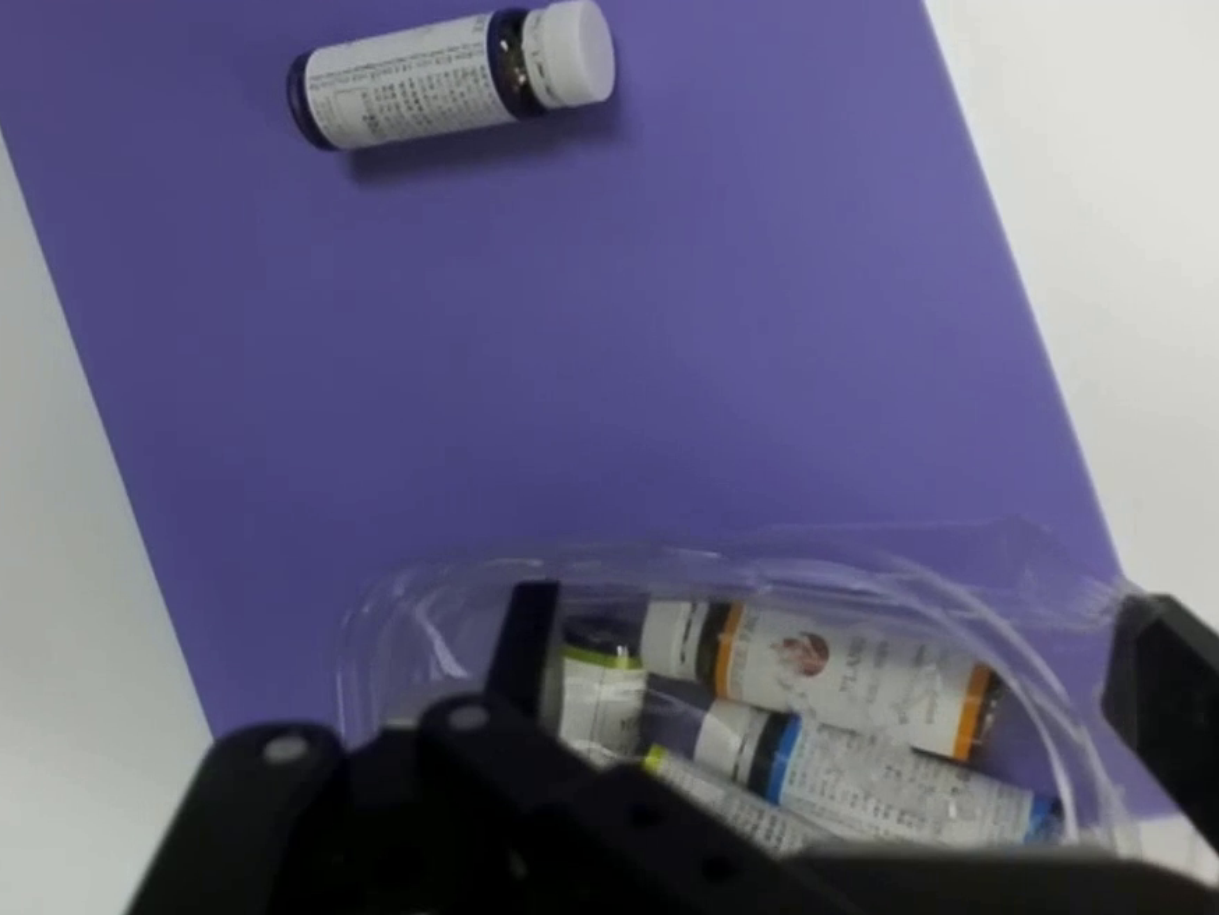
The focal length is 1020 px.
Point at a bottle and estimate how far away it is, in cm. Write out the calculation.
Location: (481, 71)
Edge pixels: (288, 107), (611, 46)
Size in pixels = sqrt((611 - 288)**2 + (107 - 46)**2) = 329 px
True size ~ 8.1 cm
Depth = focal length * true size / size in pixels = 1020 * 8.1 / 329 = 25.1 cm
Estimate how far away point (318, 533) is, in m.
0.294
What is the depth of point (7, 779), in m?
0.354
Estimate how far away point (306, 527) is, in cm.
29.5
